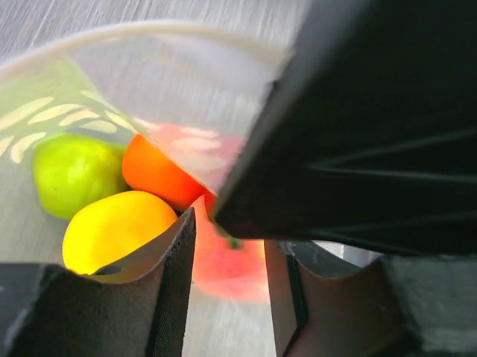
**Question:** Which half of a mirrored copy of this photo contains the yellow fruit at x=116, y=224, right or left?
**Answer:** Right

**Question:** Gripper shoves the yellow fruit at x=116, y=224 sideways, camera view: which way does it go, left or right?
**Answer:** Left

